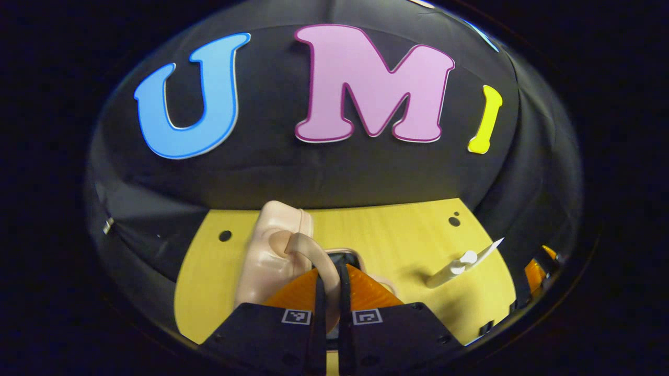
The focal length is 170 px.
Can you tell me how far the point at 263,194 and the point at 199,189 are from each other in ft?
0.758

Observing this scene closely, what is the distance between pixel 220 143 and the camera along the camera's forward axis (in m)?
0.295

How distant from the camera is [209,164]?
339 mm

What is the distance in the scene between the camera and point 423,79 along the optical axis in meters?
0.258

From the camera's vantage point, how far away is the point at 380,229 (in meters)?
0.537

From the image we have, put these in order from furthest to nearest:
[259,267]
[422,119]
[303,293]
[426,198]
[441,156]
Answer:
1. [426,198]
2. [441,156]
3. [422,119]
4. [259,267]
5. [303,293]

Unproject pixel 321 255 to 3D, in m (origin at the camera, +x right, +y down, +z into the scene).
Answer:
(-0.012, 0.054, 0.120)

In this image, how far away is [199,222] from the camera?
0.545 metres

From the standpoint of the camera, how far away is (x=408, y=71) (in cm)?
24.5

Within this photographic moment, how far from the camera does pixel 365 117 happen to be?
32.3 centimetres

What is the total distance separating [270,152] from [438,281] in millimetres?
546

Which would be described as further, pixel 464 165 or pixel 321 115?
pixel 464 165

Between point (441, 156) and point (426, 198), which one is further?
point (426, 198)

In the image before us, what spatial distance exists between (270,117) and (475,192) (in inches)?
35.10

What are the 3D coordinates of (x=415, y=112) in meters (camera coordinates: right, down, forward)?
(0.178, -0.209, 0.321)

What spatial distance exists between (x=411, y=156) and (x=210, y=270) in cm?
70.4

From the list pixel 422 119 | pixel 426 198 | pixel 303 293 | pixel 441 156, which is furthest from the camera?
pixel 426 198

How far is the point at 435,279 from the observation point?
0.327m

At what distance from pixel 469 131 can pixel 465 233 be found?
1.397ft

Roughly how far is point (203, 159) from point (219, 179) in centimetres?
9.6

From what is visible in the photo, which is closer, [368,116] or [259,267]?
[259,267]

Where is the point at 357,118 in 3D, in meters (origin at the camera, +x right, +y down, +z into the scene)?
(0.040, -0.174, 0.324)

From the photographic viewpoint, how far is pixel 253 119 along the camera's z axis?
0.282 metres
